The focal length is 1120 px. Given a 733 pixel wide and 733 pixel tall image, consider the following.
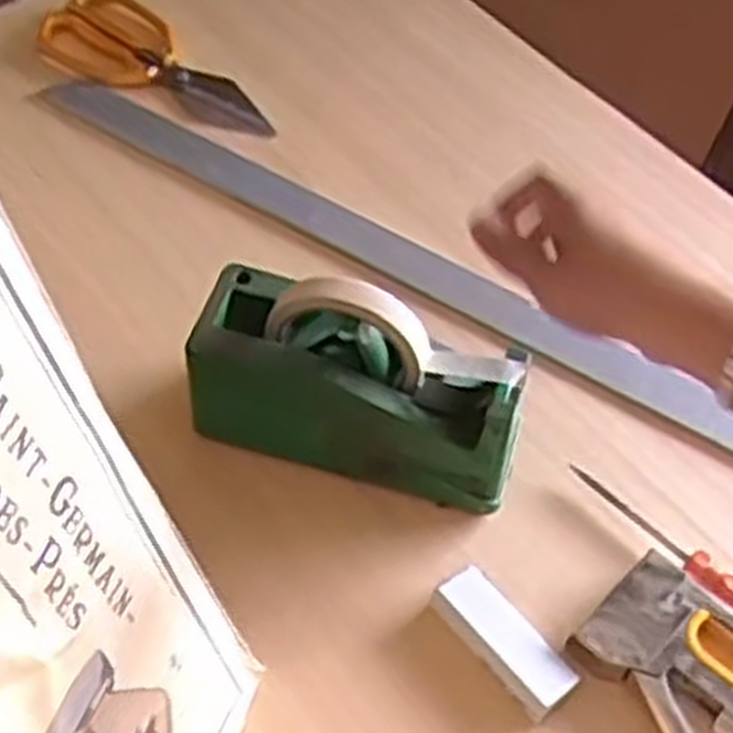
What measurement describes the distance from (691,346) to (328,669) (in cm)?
27.5

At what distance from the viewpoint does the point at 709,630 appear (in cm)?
64.7

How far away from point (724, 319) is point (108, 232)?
49.2 cm

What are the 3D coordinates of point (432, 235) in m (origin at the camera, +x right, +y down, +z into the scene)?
(0.049, -0.098, 0.836)

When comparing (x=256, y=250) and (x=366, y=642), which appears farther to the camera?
(x=256, y=250)

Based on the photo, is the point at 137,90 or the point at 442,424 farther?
the point at 137,90

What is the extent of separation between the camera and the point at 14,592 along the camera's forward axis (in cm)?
42.1

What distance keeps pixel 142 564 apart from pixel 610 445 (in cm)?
35.4

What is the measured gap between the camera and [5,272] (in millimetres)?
388

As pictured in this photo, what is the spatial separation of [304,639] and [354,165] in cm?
39.8

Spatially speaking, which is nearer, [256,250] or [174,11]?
[256,250]

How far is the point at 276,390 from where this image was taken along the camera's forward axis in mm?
669

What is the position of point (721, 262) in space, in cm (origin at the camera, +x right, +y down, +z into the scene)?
(27.5, -8.0, 86.8)

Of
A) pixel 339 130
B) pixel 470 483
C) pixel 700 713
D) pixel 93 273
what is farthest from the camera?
pixel 339 130

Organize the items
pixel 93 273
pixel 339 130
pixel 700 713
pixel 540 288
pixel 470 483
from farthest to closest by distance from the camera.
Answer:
1. pixel 339 130
2. pixel 93 273
3. pixel 470 483
4. pixel 700 713
5. pixel 540 288

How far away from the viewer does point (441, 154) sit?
899 mm

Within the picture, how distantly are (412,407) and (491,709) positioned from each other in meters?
0.178

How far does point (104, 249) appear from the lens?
0.830 metres

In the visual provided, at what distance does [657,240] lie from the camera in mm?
885

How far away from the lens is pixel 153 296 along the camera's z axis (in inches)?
31.71

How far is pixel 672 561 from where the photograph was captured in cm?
67.6

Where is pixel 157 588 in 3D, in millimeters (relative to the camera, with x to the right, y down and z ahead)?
(-96, 103, 513)

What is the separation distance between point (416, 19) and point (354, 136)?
16.6cm
